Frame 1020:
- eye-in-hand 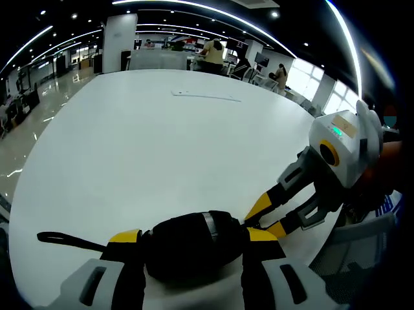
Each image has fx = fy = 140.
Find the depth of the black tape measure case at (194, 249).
0.072 metres
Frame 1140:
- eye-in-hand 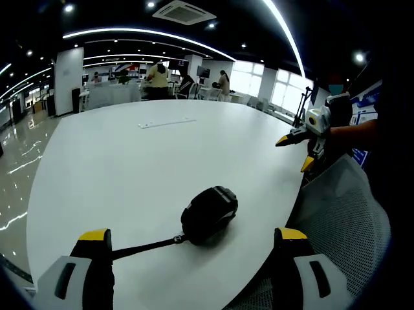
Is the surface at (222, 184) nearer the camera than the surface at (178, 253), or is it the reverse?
the surface at (178, 253)
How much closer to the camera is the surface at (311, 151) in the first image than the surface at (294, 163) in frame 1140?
0.330 metres
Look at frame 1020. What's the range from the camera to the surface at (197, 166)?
0.225 metres
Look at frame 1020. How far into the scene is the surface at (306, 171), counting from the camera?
0.141 metres
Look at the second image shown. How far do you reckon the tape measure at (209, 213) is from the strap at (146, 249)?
0.114 metres
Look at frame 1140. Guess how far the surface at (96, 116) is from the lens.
0.592 metres
